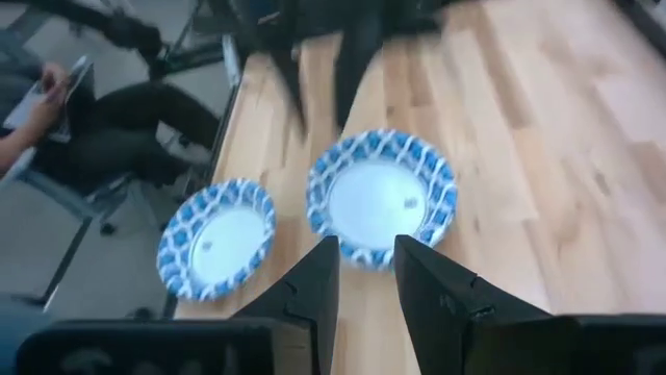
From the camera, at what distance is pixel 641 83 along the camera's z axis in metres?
0.475

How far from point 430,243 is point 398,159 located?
14.1cm

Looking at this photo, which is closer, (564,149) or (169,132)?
(564,149)

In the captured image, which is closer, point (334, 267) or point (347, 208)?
point (334, 267)

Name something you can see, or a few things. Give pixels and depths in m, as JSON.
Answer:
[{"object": "seated person", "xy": [62, 115], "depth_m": 1.344}]

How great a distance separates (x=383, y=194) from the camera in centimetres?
46.4

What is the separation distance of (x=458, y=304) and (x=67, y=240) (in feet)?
7.803

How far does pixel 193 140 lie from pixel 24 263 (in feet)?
3.894

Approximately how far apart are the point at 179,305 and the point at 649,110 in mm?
698

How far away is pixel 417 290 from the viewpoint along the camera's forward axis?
83 millimetres

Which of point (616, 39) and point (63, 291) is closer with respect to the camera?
point (616, 39)

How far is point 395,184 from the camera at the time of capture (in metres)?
0.464

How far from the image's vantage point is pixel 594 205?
1.313 feet

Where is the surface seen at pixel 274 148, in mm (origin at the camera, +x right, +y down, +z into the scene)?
(-106, -74, 608)

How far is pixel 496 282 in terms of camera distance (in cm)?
38.3

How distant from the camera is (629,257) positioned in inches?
14.18

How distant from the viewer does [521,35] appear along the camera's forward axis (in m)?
0.596

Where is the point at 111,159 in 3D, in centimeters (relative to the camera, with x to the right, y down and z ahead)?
(-91.6, -12.3, 139.0)
